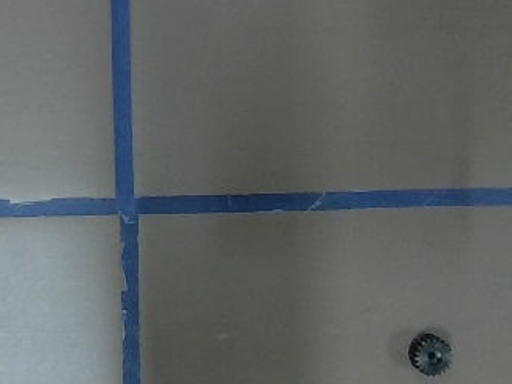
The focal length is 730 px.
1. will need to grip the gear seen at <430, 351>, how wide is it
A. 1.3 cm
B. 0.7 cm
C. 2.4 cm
C
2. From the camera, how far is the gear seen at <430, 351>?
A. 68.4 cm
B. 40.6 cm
B
